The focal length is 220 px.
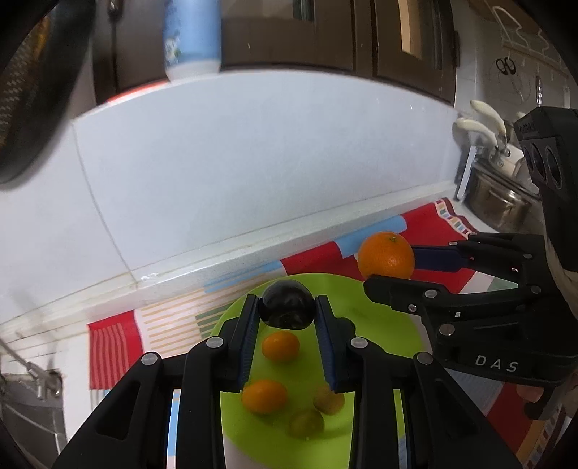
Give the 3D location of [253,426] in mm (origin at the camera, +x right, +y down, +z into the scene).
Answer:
(-28, 152, 138)

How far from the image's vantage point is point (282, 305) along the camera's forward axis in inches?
4.09

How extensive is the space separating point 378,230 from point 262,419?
1.034 feet

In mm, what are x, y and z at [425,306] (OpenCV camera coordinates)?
(65, 29, 87)

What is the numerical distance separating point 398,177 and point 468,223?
236 mm

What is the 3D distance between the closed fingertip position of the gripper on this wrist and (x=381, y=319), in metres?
0.144

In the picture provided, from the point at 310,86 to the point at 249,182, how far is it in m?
0.129

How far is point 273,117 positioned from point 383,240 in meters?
0.164

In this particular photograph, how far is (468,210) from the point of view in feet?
1.431

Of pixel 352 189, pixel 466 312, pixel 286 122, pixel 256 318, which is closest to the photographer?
pixel 466 312

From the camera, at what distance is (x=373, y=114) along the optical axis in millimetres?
248

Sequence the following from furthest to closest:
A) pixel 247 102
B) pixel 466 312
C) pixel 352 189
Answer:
1. pixel 352 189
2. pixel 247 102
3. pixel 466 312

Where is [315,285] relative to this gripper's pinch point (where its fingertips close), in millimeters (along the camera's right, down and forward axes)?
(34, 13, 127)

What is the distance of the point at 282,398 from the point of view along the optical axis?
15.0cm

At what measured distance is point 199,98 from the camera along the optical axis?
6.19 inches

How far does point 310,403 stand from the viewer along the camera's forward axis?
0.161 metres

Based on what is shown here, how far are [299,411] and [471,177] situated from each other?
61.5 cm

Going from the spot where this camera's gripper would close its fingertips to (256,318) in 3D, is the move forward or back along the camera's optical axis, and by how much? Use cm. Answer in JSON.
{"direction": "back", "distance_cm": 2.8}

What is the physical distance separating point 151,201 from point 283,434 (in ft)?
0.814

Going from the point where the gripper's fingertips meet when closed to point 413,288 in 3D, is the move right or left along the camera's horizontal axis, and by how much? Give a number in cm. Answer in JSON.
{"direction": "right", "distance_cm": 6.6}

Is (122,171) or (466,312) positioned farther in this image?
(122,171)

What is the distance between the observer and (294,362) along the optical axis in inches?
7.71

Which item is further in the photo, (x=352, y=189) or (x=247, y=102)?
(x=352, y=189)

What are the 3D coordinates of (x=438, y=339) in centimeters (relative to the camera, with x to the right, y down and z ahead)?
(6.1, 3.8, 6.9)

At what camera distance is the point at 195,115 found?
0.166 m

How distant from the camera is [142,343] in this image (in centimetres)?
20.3

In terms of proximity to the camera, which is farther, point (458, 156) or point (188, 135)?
point (458, 156)
